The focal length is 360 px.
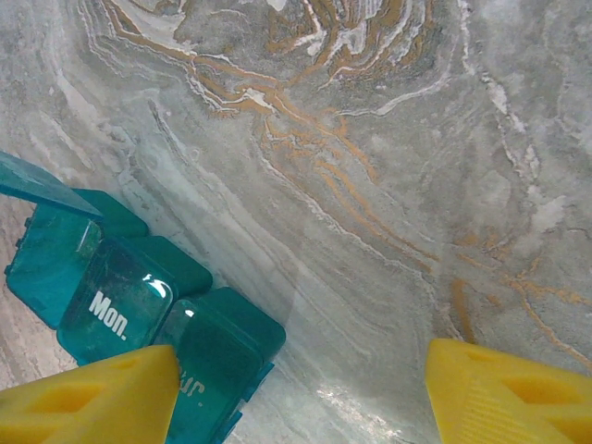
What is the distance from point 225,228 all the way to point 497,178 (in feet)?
0.258

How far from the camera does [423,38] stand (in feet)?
0.314

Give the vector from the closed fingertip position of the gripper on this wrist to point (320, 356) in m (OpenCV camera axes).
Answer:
(0.006, 0.004, 0.014)

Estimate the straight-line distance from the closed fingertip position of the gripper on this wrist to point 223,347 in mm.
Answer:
20

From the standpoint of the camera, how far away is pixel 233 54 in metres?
0.112

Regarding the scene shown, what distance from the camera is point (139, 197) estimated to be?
0.124 m

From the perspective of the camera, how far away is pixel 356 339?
10.4 centimetres

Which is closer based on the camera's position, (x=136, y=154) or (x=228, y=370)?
(x=228, y=370)

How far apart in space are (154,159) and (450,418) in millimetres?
113

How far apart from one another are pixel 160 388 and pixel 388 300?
0.062 meters

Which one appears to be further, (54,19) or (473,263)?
(54,19)

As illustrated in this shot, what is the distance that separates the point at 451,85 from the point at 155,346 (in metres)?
0.100

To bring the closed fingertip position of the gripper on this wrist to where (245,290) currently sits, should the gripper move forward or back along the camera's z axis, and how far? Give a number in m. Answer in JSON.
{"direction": "forward", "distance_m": 0.020}

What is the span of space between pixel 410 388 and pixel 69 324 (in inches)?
3.90

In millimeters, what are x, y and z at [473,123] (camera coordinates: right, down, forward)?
(45, -26, 93)

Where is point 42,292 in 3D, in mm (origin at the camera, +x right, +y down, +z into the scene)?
(-79, 22, 111)

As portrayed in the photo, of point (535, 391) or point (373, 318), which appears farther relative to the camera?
point (373, 318)

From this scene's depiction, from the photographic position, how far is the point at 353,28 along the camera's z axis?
10.1 centimetres

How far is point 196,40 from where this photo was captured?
0.380 feet

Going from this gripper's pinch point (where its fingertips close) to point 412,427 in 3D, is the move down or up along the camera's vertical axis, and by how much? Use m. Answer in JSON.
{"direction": "down", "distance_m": 0.022}

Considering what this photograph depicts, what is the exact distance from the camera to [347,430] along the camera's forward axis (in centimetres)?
10.5

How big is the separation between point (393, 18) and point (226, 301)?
0.091 metres

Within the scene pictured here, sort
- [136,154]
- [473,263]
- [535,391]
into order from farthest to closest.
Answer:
[136,154]
[473,263]
[535,391]

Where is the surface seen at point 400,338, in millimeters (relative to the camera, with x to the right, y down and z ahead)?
(29, 32, 100)

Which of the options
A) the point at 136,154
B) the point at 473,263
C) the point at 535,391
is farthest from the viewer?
the point at 136,154

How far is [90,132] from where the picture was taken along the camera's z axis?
0.426 feet

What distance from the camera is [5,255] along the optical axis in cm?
14.5
